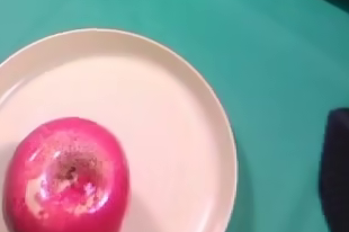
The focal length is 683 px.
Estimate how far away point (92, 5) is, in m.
0.413
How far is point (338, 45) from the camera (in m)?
0.413
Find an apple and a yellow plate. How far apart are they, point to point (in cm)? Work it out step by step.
Apple: at (68, 186), depth ~ 29.8 cm
Yellow plate: at (166, 100), depth ~ 38.1 cm
Gap in the image plane ~ 5.6 cm
Depth gap = 38.1 - 29.8 = 8.3 cm
Straight-line distance = sqrt(gap in the image plane**2 + depth gap**2) = sqrt(5.6**2 + 8.3**2) = 10.0 cm
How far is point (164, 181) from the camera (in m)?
0.362
